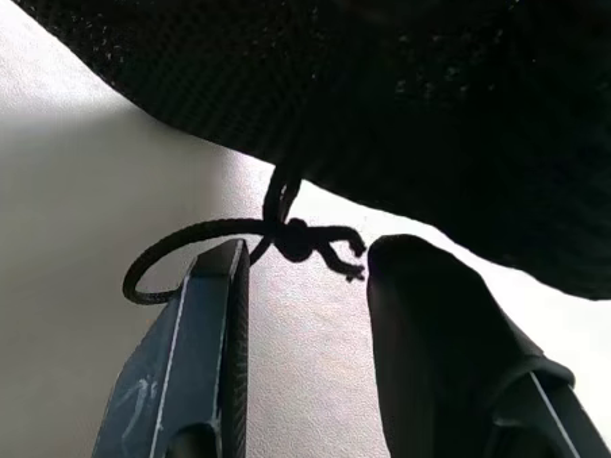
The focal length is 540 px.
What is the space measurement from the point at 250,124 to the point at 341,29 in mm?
29

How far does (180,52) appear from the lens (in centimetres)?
9.9

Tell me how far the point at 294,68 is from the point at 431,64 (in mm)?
23

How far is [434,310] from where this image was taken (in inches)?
2.87

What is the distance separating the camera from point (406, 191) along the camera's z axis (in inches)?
3.51

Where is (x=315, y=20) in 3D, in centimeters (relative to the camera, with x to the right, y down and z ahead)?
(0.1, -3.1, 8.0)

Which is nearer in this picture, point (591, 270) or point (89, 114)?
point (591, 270)

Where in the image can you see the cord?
[222, 226]

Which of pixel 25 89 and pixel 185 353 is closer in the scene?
pixel 185 353

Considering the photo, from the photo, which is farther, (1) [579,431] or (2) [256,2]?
(2) [256,2]

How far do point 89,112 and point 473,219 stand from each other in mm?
143

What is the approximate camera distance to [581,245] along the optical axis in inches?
2.98

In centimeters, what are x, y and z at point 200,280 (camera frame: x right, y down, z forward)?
(-1.5, 0.7, 7.7)

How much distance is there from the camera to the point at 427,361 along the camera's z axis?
0.220ft

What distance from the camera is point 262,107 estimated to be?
0.096m

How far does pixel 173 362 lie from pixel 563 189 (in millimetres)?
53

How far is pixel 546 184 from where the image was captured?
0.072m

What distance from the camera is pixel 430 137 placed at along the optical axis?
0.082 meters
